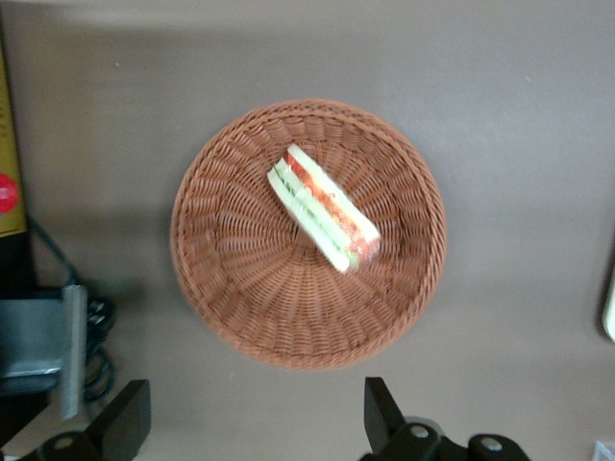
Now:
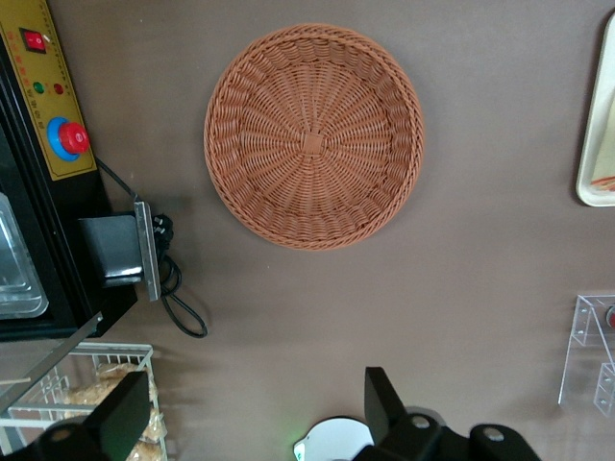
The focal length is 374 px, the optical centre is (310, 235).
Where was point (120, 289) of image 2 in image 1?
[25, 391]
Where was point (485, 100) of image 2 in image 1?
[510, 211]
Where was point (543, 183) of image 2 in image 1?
[566, 311]
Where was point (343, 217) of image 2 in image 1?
[333, 327]
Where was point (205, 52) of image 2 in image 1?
[190, 111]
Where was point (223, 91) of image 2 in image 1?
[206, 162]
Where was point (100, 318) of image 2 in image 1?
out of view
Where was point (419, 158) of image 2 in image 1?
[437, 273]
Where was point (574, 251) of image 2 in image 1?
[595, 391]
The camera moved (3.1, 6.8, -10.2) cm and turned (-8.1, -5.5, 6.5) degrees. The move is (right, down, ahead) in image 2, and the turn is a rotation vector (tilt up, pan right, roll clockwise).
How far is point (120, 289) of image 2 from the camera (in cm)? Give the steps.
In image 1: (25, 391)
Lens distortion: small
With the camera's turn undone = (25, 391) rotated by (8.1, 5.5, -6.5) degrees = (104, 350)
Disparity in y = 350 - 289 = 61 px
Pixels from centre = 350 - 235 = 115 px
Depth = (focal length * move down - pixels from centre * move ahead) / disparity = (374 * 6.8 - 115 * (-10.2)) / 61 = (2543.2 - (-1173)) / 61 = 3716.2 / 61 = 60.9 cm
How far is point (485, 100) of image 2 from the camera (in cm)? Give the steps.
In image 1: (510, 211)
Lens distortion: small
With the camera's turn undone = (510, 211) rotated by (8.1, 5.5, -6.5) degrees = (557, 127)
Disparity in x = 557 - 485 = 72 px
Pixels from centre = 557 - 310 = 247 px
Depth = (focal length * move right - pixels from centre * move ahead) / disparity = (374 * 3.1 - 247 * (-10.2)) / 72 = (1159.4 - (-2519.4)) / 72 = 3678.8 / 72 = 51.1 cm
